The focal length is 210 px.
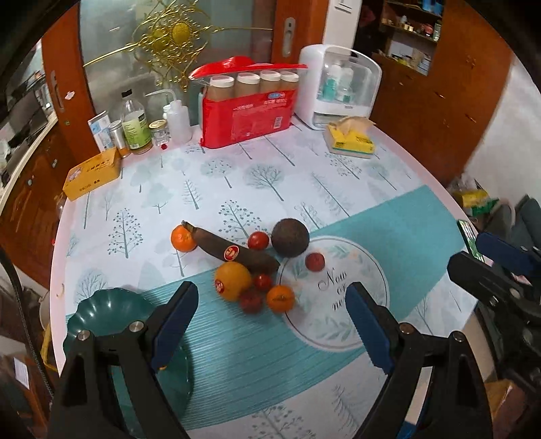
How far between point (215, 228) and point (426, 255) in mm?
452

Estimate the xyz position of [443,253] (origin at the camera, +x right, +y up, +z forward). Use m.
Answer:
(0.427, -0.059, 0.374)

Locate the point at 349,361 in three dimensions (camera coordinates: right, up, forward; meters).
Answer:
(0.118, -0.197, 0.246)

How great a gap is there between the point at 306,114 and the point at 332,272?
507 millimetres

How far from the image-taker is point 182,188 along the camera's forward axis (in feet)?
1.368

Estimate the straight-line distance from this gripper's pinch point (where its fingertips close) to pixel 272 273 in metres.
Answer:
0.197

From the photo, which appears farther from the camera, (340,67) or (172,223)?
(340,67)

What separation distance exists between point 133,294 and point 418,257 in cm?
53.6

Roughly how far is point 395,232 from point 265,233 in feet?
0.931

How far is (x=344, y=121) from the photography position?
487 millimetres

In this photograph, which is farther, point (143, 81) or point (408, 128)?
point (408, 128)

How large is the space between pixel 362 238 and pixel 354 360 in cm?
23.0

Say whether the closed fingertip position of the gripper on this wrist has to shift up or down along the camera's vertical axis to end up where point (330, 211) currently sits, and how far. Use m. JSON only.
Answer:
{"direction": "up", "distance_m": 0.071}

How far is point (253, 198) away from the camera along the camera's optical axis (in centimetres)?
41.4

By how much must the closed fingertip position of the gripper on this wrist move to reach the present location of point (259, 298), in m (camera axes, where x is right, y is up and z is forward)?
(-0.013, -0.061, 0.146)

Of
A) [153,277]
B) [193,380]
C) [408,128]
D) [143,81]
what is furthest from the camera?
[408,128]

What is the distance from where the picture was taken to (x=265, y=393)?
0.709 ft

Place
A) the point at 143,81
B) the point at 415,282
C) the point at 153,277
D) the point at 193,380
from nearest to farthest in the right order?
the point at 193,380 < the point at 153,277 < the point at 415,282 < the point at 143,81

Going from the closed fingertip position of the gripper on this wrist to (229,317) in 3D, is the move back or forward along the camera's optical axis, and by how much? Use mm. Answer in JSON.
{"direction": "forward", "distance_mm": 147}

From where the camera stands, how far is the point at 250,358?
246mm

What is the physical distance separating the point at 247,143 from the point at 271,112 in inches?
4.29

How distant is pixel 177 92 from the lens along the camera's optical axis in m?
0.501

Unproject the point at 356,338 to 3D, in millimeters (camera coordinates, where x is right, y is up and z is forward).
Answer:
(133, -169, 268)

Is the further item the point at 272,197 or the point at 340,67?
the point at 340,67

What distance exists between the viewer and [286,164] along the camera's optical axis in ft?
1.605

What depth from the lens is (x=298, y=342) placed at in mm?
264

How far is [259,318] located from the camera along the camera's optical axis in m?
0.281
